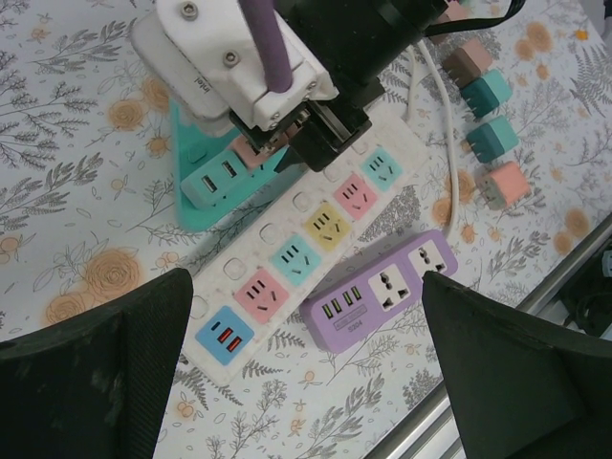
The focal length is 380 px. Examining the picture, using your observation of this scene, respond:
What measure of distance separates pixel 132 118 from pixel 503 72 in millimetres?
453

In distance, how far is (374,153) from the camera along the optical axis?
36.4 cm

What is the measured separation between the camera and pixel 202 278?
0.966ft

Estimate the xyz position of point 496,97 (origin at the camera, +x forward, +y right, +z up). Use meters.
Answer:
(0.434, 0.227, 0.156)

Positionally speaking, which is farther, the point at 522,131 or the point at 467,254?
the point at 522,131

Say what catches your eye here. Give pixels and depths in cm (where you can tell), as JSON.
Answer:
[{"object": "purple power strip", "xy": [382, 292], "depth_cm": 34.0}, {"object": "white cable", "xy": [448, 125]}, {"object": "white strip", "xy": [287, 258], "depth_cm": 31.9}]

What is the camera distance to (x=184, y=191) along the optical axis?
26.6 centimetres

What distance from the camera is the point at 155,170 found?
0.329 m

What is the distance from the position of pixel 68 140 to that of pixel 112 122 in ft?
0.124

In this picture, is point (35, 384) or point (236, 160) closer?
point (35, 384)

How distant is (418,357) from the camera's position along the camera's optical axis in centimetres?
37.3

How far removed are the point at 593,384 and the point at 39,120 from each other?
381mm

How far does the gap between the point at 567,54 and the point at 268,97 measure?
60.1 cm

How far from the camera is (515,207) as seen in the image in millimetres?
447

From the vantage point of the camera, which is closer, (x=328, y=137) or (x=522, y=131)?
(x=328, y=137)

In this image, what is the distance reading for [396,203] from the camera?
1.305ft

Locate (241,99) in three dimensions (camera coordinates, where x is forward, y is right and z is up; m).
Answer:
(0.123, -0.020, 0.043)

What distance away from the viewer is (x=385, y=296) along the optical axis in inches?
13.38
